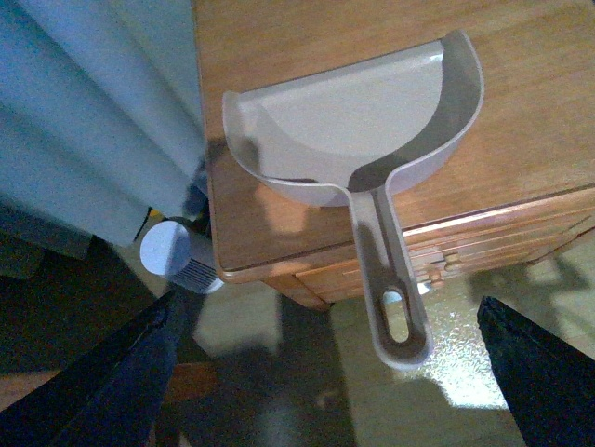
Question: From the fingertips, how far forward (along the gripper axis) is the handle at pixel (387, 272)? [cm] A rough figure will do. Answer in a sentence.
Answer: Only counting the approach direction, the handle at pixel (387, 272) is forward of the fingertip plane by 11 cm.

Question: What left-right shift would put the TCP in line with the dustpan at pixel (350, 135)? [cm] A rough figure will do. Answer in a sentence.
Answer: Lining my fingers up with the dustpan at pixel (350, 135) takes a sideways move of 4 cm to the right.

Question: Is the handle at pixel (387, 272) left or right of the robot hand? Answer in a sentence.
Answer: The side of the gripper that the handle at pixel (387, 272) is on is the right.

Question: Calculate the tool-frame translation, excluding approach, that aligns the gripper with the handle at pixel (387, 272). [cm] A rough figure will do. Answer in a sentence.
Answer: The gripper should go 5 cm to the right and 7 cm down.

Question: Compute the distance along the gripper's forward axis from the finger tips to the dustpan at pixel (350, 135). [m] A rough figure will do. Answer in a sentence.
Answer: The forward distance from the fingertips along the tool axis to the dustpan at pixel (350, 135) is 0.26 m.

